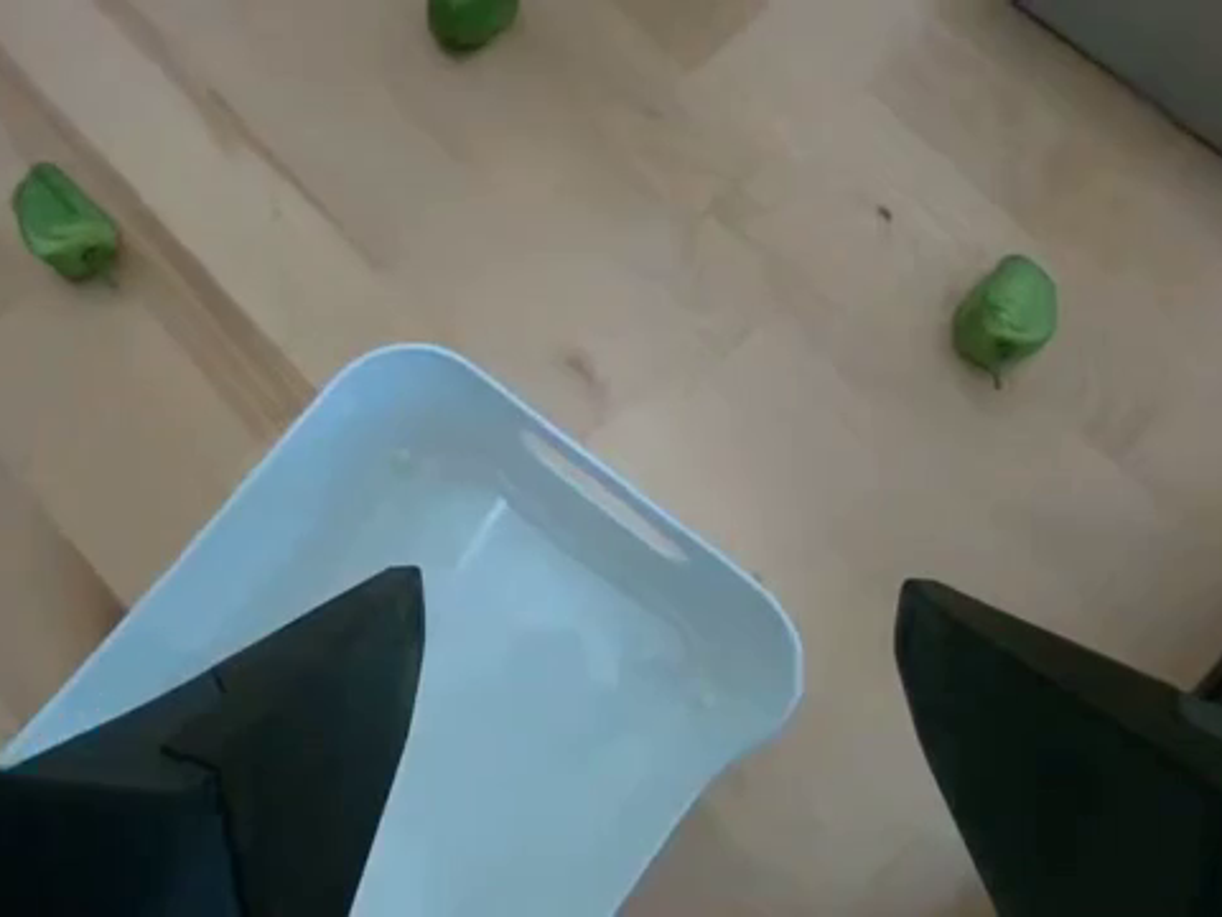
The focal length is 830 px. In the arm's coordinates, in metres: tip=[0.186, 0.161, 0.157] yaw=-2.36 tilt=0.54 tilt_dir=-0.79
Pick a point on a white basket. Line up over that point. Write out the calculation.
White basket: pixel (614, 653)
Spot straight below the gripper: (624, 609)
Error right in the image ≈ -0.003 m
Error up in the image ≈ -0.014 m
Image right, in the arm's axes = (cos(yaw), sin(yaw)) = (cos(-2.36), sin(-2.36)) = (-0.710, -0.704)
Image up, in the arm's axes = (-sin(yaw), cos(yaw)) = (0.704, -0.710)
Move = error right × image right + error up × image up = -0.003 × (-0.710, -0.704) + (-0.014) × (0.704, -0.710) = (-0.008, 0.012) m
Goal = tip + move = (0.186, 0.161) + (-0.008, 0.012) = (0.178, 0.173) m
Length of the move = √((-0.008)² + 0.012²) = 0.014 m
Lined up already (within 0.02 m)? 0.014 < 0.02, so yes
